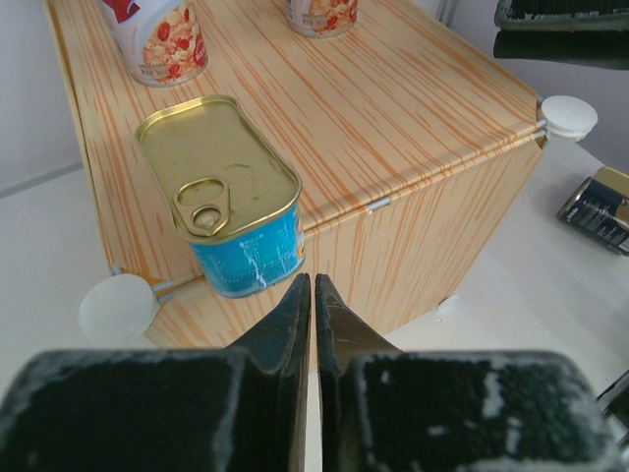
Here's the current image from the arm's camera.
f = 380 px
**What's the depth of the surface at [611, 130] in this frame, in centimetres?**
69.4 cm.

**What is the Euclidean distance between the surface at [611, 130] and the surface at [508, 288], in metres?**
0.409 m.

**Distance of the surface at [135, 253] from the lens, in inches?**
8.1 in.

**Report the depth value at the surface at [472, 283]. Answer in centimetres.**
54.5 cm.

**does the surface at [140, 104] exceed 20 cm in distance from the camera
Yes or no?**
Yes.

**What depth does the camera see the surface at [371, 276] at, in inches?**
12.4 in.

